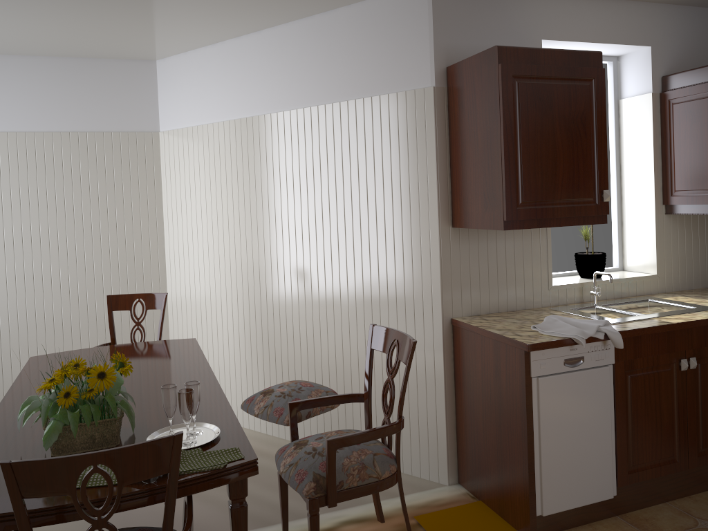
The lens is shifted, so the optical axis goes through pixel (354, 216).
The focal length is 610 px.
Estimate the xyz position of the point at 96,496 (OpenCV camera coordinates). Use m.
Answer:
(-0.59, 0.64, 1.40)

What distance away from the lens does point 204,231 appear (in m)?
4.04

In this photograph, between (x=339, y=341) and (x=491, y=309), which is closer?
(x=491, y=309)

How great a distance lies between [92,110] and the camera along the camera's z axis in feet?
13.6

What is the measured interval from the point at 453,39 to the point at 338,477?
206cm

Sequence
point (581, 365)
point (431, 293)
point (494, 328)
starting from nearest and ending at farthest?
point (581, 365)
point (494, 328)
point (431, 293)

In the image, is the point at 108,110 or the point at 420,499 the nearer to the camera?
the point at 420,499

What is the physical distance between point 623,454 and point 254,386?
2.13 meters

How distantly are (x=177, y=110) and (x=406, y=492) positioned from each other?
280 centimetres

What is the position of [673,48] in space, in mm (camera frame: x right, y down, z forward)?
(1817, -958, 3473)

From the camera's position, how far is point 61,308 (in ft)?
13.4

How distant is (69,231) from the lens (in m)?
4.10

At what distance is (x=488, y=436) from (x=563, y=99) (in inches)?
60.1

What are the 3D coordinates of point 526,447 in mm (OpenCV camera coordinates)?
(696, 932, 2466)

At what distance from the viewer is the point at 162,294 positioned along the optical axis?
3.38 meters

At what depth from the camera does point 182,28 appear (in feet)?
11.6

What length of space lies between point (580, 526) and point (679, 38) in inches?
105

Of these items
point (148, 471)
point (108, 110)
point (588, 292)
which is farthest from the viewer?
point (108, 110)

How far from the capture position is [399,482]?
2038 mm

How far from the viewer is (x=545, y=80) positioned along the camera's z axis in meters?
2.63

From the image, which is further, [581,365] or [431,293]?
[431,293]

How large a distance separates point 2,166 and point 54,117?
45cm

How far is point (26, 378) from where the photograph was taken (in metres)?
2.43
